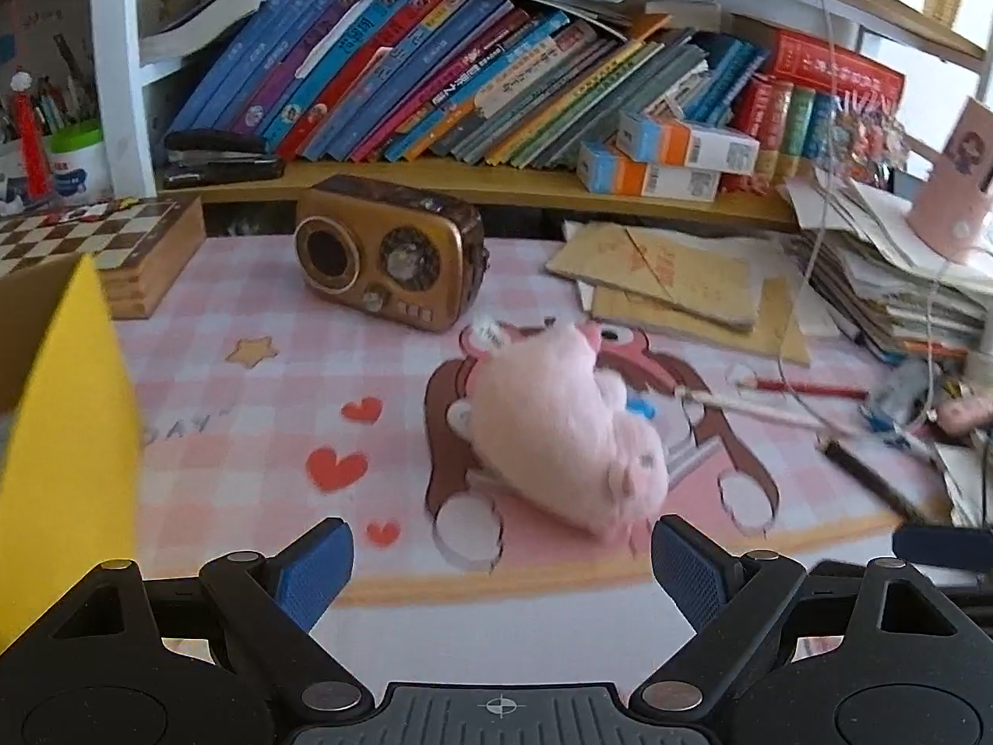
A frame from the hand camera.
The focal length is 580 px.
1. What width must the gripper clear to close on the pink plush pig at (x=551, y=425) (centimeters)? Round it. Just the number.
7
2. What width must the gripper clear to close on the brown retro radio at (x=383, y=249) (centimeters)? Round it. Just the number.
9
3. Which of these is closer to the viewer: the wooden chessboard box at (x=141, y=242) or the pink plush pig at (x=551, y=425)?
pink plush pig
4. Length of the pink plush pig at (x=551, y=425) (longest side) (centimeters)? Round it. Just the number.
11
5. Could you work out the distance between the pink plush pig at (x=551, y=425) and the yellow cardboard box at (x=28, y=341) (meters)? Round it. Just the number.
0.29
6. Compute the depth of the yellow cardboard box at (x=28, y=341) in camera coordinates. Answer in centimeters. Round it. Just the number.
24
